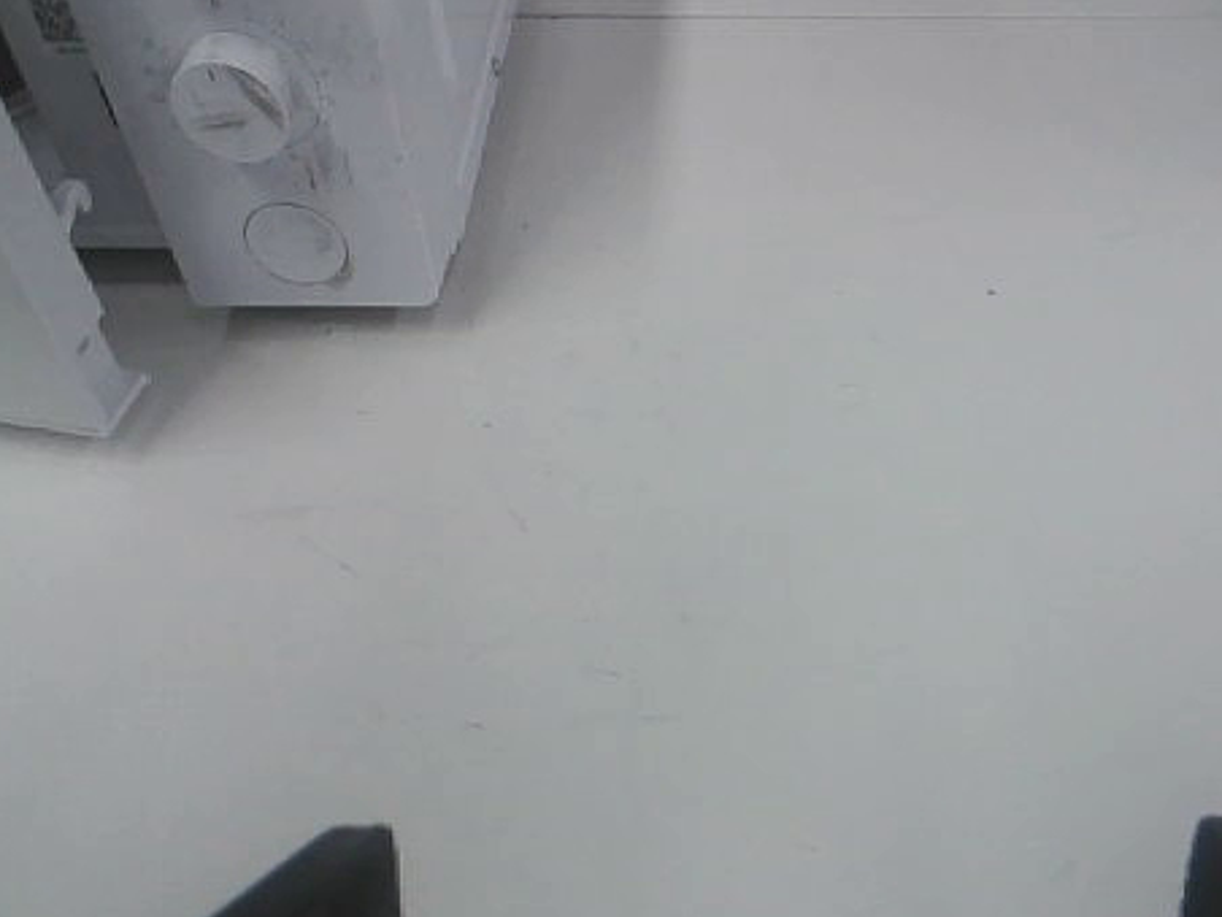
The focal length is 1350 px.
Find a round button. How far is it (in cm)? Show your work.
Location: (293, 242)
Endpoints: (247, 243), (347, 243)
Apparent size = 347 - 247 = 100 px
Actual size: about 3.5 cm
Distance = focal length * actual size / apparent size = 1350 * 3.5 / 100 = 47.2 cm
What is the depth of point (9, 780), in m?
0.403
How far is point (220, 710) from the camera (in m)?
0.419
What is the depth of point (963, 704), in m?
0.421
